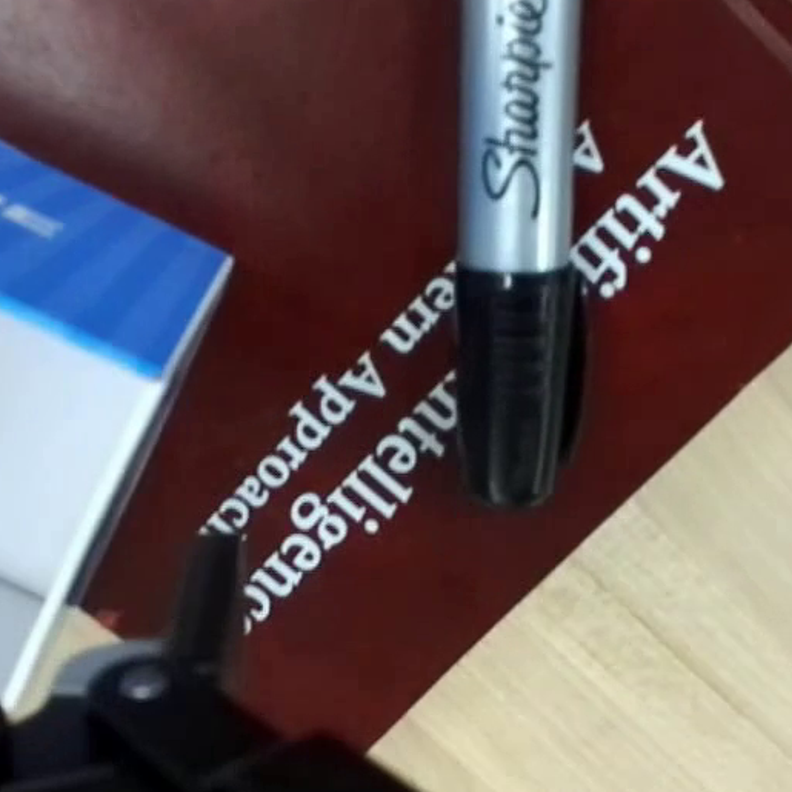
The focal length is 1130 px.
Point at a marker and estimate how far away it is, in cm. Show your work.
Location: (500, 354)
Opposite edges: (460, 204), (571, 205)
Size in pixels = √((571 − 460)² + (205 − 204)²) = 111 px
True size ≈ 2.0 cm
Distance = focal length × true size / size in pixels = 1130 × 2.0 / 111 = 20.4 cm
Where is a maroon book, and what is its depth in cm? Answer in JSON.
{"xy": [200, 51], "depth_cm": 21.6}
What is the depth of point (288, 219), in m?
0.227
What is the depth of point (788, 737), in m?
0.308
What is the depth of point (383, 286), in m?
0.231
